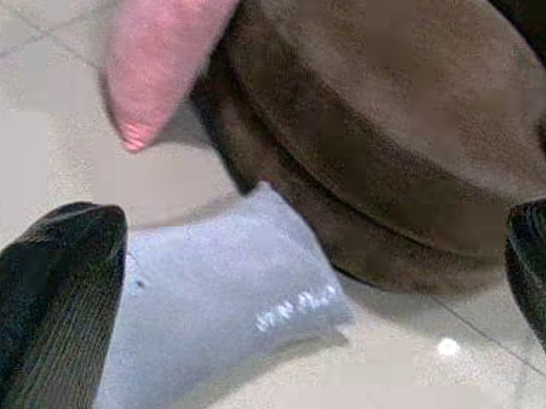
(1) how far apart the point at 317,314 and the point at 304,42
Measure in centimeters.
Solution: 38.9 centimeters
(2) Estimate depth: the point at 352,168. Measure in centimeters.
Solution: 83.1 centimeters
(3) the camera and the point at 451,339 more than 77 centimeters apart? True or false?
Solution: true
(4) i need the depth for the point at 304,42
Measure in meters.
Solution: 0.813 meters
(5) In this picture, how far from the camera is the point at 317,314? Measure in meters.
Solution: 0.846 meters
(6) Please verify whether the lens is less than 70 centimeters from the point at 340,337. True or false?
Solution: false
